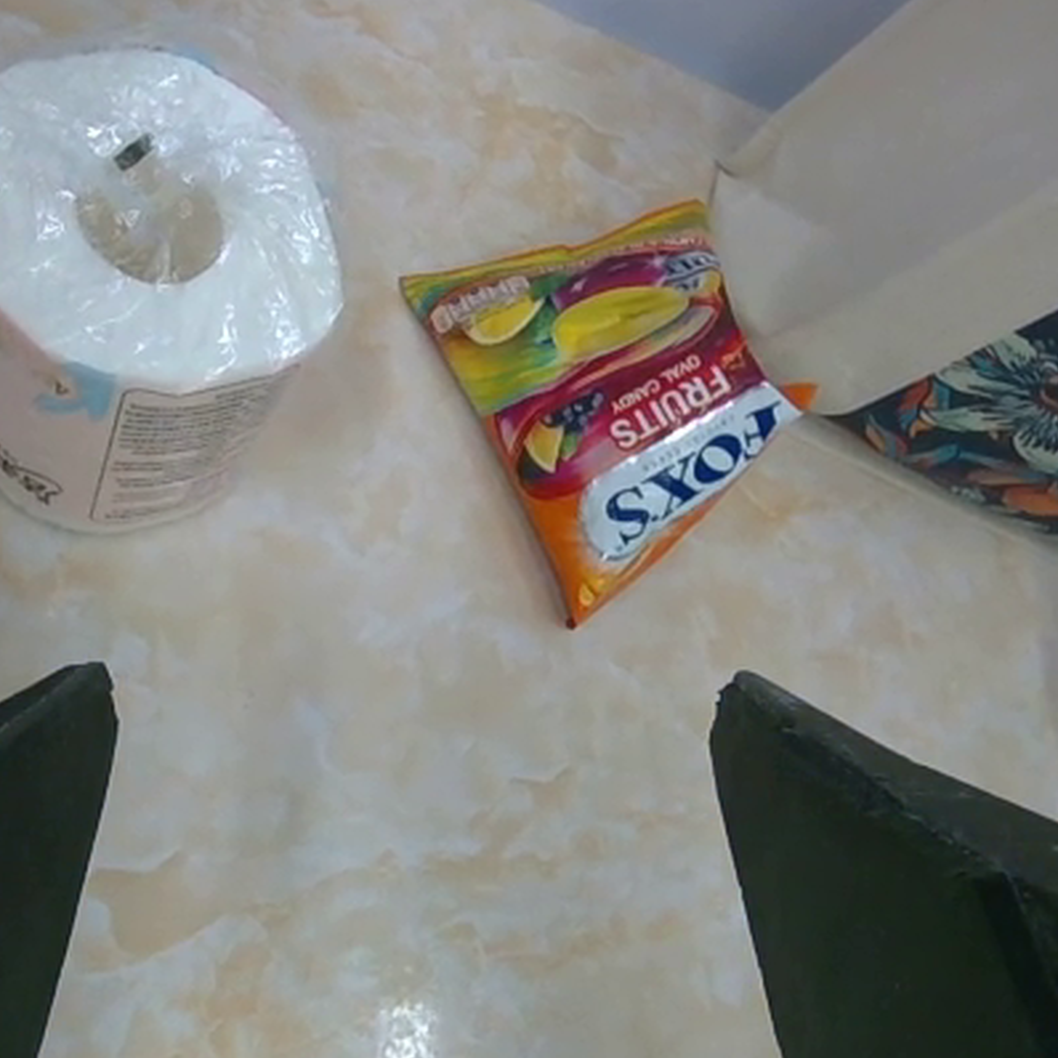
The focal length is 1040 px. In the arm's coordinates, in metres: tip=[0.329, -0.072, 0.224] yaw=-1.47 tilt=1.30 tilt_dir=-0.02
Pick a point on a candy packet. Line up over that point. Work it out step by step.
Candy packet: pixel (626, 402)
Going straight down, the gripper lands at: (151, 867)
Error right in the picture ≈ 0.145 m
Error up in the picture ≈ 0.166 m
Picture right, in the arm's axes = (cos(yaw), sin(yaw)) = (cos(-1.47), sin(-1.47)) = (0.101, -0.995)
Picture up, in the arm's axes = (-sin(yaw), cos(yaw)) = (0.995, 0.101)
Move = error right × picture right + error up × picture up = 0.145 × (0.101, -0.995) + 0.166 × (0.995, 0.101) = (0.180, -0.128) m
New position = tip + move = (0.329, -0.072) + (0.180, -0.128) = (0.509, -0.200) m
Distance to move = √(0.180² + (-0.128)²) = 0.221 m
Lined up before the move (within 0.02 m)? 0.221 ≥ 0.02, so no
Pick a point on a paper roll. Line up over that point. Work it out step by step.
Paper roll: pixel (139, 269)
Going straight down, the gripper lands at: (151, 867)
Error right in the picture ≈ -0.037 m
Error up in the picture ≈ 0.131 m
Picture right, in the arm's axes = (cos(yaw), sin(yaw)) = (cos(-1.47), sin(-1.47)) = (0.101, -0.995)
Picture up, in the arm's axes = (-sin(yaw), cos(yaw)) = (0.995, 0.101)
Move = error right × picture right + error up × picture up = -0.037 × (0.101, -0.995) + 0.131 × (0.995, 0.101) = (0.127, 0.050) m
New position = tip + move = (0.329, -0.072) + (0.127, 0.050) = (0.456, -0.022) m
Distance to move = √(0.127² + 0.050²) = 0.136 m
Lined up before the move (within 0.02 m)? 0.136 ≥ 0.02, so no
